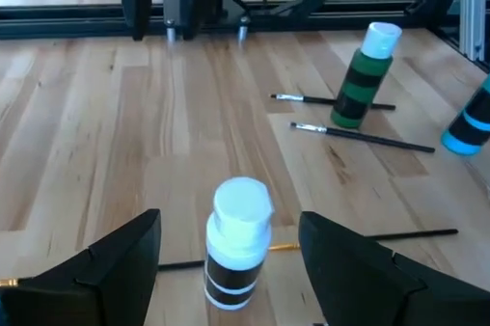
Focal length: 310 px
Question: Would it be accurate to say the green bottle at 371,59 is farther from the camera than the tiny white-capped bottle at 238,230?
Answer: yes

Question: Assuming identical actual sizes, which would cover fewer pixels: the green bottle at 371,59 or the tiny white-capped bottle at 238,230?
Answer: the green bottle

Question: A hand sweeping in sideways from the right side of the frame would come level with which one first, the tiny white-capped bottle at 238,230 or the green bottle at 371,59?
Answer: the green bottle

Question: If some code reports x(the green bottle at 371,59) < x(the tiny white-capped bottle at 238,230) for this photo, which way across the image, right or left, does its x-axis run?
Answer: left

